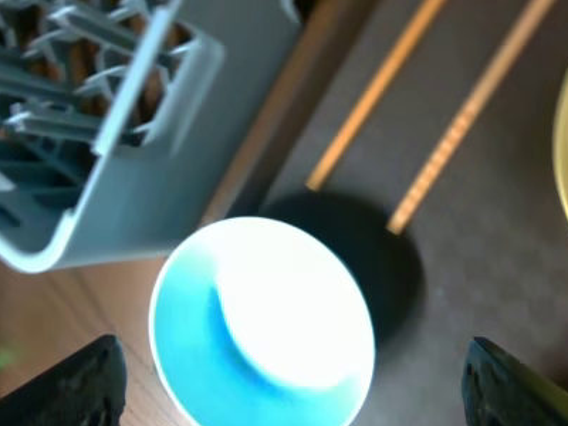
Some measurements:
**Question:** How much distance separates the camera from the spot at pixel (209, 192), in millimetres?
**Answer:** 280 mm

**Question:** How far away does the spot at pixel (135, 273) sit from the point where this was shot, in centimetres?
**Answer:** 30.9 cm

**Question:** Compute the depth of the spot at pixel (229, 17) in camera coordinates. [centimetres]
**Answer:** 20.6 cm

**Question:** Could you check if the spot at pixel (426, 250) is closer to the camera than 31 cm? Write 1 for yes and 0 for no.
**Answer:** 1

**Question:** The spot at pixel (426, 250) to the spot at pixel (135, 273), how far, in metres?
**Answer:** 0.188 m

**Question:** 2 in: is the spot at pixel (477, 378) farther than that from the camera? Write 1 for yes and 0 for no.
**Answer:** 1

